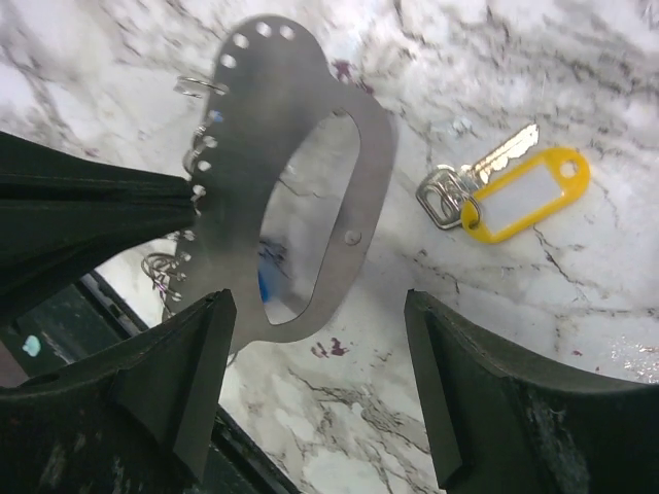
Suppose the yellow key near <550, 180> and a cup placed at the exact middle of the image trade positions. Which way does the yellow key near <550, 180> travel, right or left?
left
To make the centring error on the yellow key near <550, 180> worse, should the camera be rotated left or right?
left
